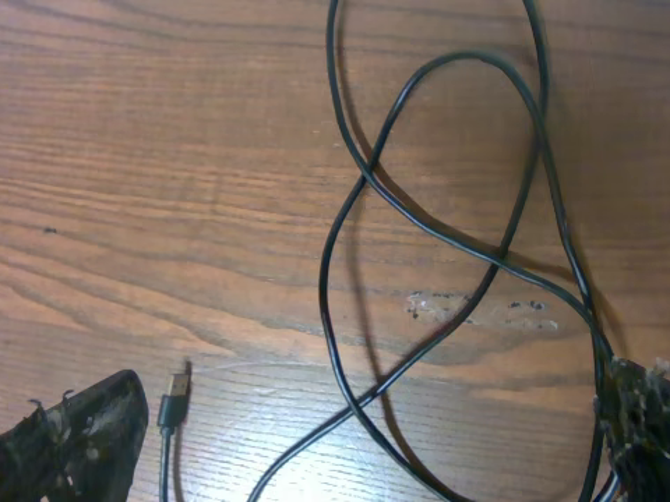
the camera and pixel (388, 159) less than 10 centimetres apart? (Y/N)
Answer: N
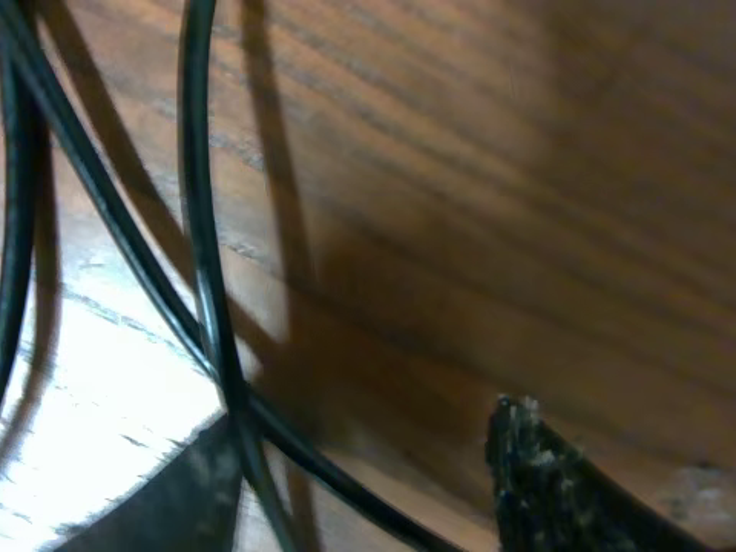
the camera and pixel (385, 304) less than 20 centimetres apart? (Y/N)
Answer: Y
